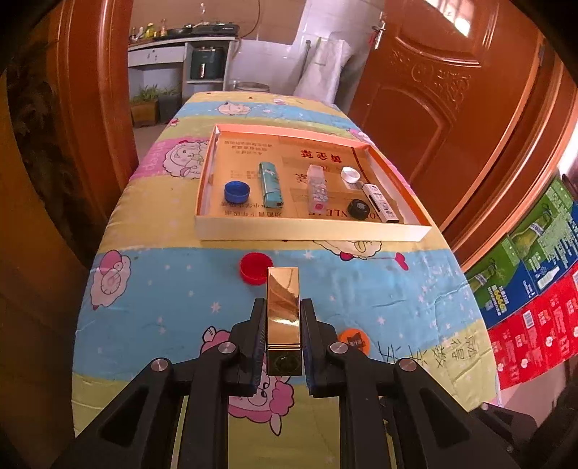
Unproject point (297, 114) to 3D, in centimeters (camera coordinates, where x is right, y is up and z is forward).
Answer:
(3.3, 34.2, 50.5)

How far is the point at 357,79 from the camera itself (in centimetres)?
115.7

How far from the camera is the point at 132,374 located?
12.2cm

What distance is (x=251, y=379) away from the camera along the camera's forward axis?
6.9 centimetres

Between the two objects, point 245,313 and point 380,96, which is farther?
point 380,96

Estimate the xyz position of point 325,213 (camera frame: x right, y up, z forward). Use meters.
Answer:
(0.050, 0.042, 0.272)

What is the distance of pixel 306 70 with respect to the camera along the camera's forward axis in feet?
4.037

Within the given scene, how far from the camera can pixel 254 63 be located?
4.863 ft

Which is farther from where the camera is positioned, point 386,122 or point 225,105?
point 386,122

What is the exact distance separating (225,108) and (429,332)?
0.603m

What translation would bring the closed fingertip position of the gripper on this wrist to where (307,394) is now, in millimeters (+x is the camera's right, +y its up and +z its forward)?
(17, -81, 16)

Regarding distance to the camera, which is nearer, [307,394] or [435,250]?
[307,394]

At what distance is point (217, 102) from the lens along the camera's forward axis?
1.608 ft

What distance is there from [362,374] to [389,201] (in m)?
0.325

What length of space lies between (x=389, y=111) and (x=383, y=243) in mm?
811

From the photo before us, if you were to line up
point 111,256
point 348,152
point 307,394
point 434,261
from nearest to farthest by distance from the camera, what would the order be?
point 307,394, point 111,256, point 434,261, point 348,152

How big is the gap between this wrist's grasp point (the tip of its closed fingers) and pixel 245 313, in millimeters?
62

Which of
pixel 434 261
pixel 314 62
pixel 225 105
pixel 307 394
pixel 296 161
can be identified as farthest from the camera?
pixel 314 62

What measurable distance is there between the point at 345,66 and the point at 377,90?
0.668 meters

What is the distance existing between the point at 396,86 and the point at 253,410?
1070mm

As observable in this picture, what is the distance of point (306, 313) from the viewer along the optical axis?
4.14 inches

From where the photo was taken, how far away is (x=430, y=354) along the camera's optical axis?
18.1cm

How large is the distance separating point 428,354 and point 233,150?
0.374 meters

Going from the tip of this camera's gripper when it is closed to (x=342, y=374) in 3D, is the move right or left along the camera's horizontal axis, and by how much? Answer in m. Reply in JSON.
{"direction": "right", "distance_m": 0.021}

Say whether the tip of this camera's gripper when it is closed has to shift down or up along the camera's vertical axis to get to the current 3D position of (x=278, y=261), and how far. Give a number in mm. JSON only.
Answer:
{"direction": "up", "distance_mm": 21}

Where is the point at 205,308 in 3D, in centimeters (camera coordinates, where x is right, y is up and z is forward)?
(-6.7, -5.2, 17.4)

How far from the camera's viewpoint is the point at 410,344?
0.609 feet
